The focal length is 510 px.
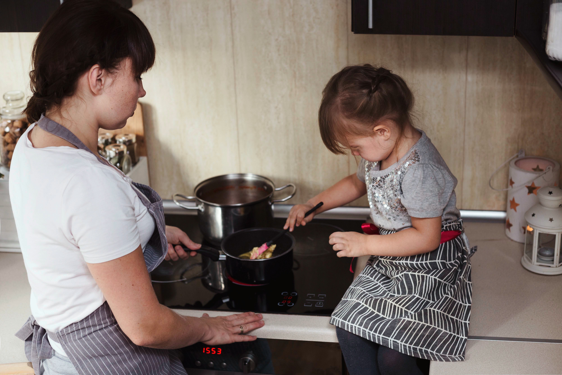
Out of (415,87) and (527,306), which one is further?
(415,87)

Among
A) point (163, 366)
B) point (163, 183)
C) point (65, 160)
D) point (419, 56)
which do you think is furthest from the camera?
point (163, 183)

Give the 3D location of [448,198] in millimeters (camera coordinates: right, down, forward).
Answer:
(369, 25, 1130)

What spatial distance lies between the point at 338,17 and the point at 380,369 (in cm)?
97

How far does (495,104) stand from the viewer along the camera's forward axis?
59.2 inches

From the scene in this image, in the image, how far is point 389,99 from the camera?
1.09 m

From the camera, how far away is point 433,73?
1.50m

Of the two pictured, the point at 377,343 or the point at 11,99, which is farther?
the point at 11,99

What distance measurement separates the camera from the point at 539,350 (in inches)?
40.8

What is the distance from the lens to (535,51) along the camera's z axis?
3.26 ft

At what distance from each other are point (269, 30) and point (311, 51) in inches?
5.7

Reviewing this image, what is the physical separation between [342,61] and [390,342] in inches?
33.3

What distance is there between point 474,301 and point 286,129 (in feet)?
2.54

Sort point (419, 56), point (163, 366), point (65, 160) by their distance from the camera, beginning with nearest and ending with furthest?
point (65, 160) < point (163, 366) < point (419, 56)

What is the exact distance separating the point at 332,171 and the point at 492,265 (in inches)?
22.2

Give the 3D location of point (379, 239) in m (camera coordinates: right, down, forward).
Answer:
(0.22, 0.12, 1.14)

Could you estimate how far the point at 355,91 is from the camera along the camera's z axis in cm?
108

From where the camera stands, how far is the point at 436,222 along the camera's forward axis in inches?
43.6

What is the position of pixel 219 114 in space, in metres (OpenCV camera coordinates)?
(-0.20, -0.24, 1.68)

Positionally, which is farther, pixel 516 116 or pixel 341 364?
pixel 516 116

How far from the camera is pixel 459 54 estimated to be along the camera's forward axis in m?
1.48

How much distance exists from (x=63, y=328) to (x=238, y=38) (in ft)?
3.31

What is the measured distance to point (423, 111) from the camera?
60.7 inches
